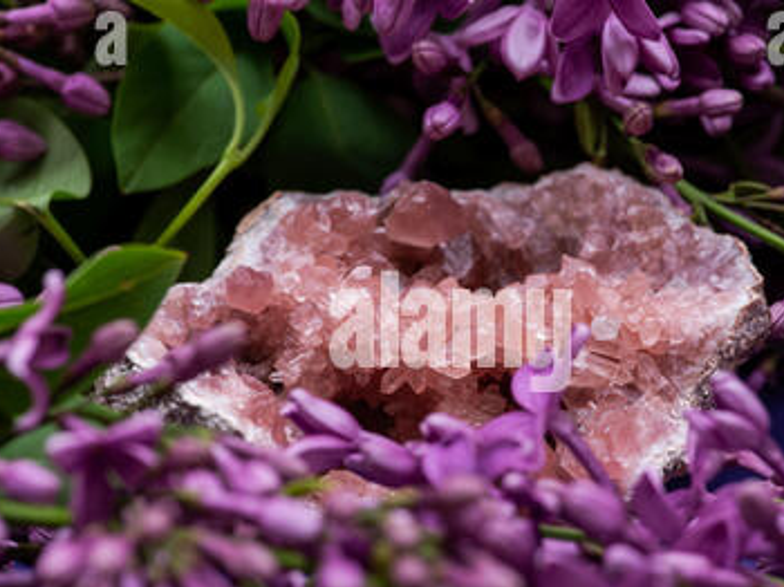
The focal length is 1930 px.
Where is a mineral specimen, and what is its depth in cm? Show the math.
Pixel: (453, 252)
Edge pixels: (157, 314), (762, 305)
Span in the image = √((762 − 157)² + (314 − 305)²) = 605 px
Actual span ≈ 6.4 cm
Distance from the camera = focal length × actual span ÷ span in the image = 1930 × 6.4 ÷ 605 = 20.4 cm
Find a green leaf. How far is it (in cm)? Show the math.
Pixel: (178, 110)
Edge pixels: (119, 184), (263, 50)
Span in the image = √((263 − 119)² + (184 − 50)²) = 197 px
Actual span ≈ 2.3 cm
Distance from the camera = focal length × actual span ÷ span in the image = 1930 × 2.3 ÷ 197 = 22.5 cm
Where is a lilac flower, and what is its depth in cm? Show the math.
Pixel: (191, 357)
Edge pixels: (115, 388), (245, 332)
Span in the image = √((245 − 115)² + (388 − 332)²) = 142 px
Actual span ≈ 1.1 cm
Distance from the camera = focal length × actual span ÷ span in the image = 1930 × 1.1 ÷ 142 = 15.0 cm
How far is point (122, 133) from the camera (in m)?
0.226
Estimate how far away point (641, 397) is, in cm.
20.1
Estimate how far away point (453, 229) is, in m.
0.213
